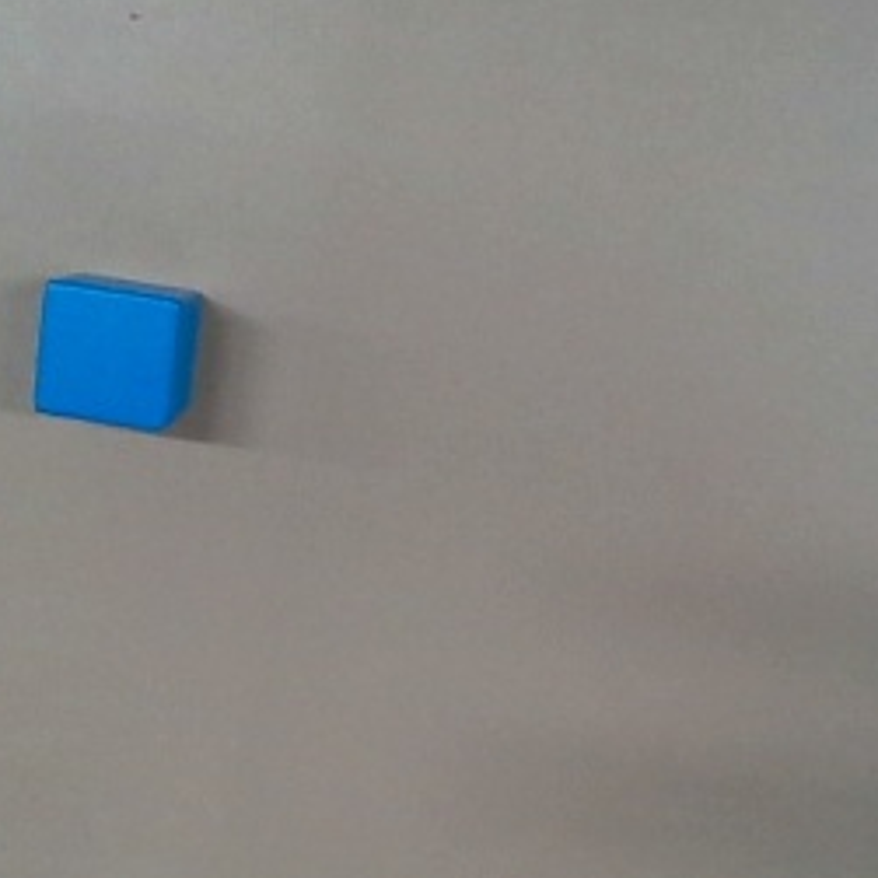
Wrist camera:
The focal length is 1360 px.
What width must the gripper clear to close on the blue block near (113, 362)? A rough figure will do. about 5cm
